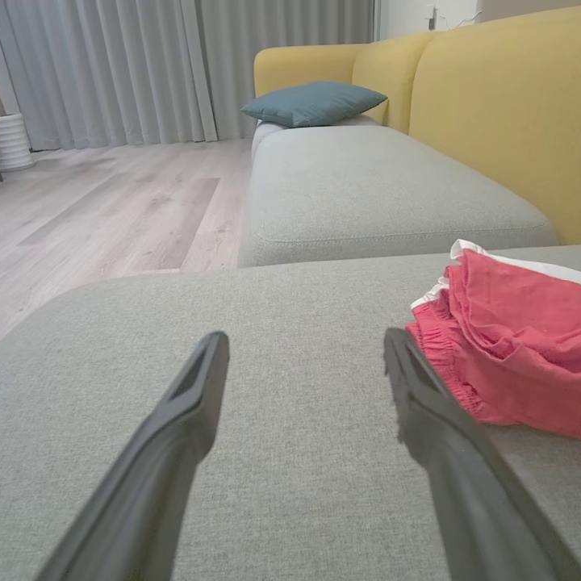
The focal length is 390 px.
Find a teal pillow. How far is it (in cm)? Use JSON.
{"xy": [316, 103], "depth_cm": 158.0}
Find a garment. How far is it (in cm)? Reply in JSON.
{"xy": [542, 361], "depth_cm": 20.3}
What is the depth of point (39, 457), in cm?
25.2
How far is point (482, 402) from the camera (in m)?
0.232
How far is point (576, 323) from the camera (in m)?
0.232
